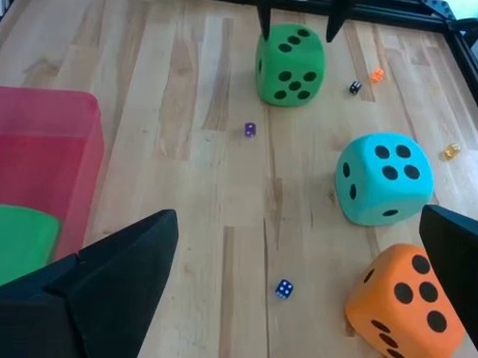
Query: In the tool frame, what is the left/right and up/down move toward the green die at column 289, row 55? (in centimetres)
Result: 0.6 cm right, 4.1 cm up
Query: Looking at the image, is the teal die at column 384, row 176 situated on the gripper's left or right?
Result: right
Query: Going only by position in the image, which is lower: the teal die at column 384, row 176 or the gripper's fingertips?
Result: the gripper's fingertips
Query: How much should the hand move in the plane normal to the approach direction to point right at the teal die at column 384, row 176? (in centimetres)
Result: 9.8 cm right, 7.0 cm down
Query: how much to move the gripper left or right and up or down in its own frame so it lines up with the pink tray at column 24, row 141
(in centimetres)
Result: 28.8 cm left, 4.5 cm down
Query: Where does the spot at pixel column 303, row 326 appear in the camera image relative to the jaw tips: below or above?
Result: below
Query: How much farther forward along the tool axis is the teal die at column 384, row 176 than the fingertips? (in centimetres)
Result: roughly 21.9 cm
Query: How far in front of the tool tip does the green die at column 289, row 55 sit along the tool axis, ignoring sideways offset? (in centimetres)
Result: roughly 33.3 cm
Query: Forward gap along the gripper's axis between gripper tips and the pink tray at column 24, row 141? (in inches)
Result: roughly 10.3 in
